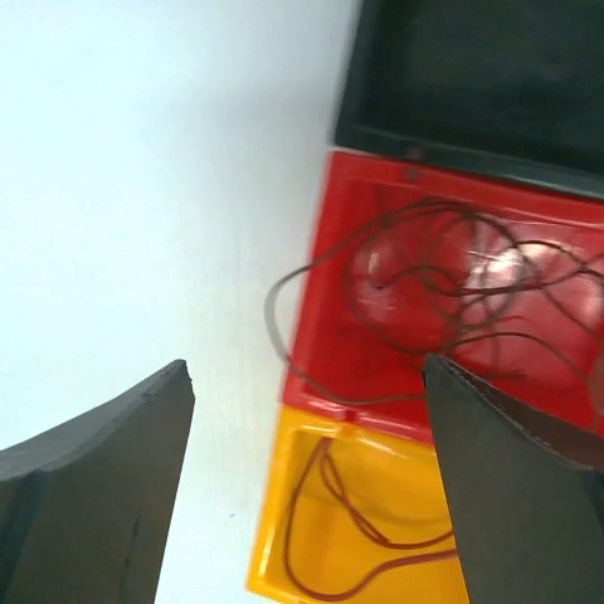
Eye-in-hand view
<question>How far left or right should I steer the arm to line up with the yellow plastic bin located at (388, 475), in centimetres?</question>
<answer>5.1 centimetres to the right</answer>
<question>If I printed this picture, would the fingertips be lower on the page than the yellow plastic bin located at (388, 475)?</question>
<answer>no</answer>
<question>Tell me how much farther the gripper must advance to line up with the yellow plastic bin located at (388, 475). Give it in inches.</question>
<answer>1.5 inches</answer>
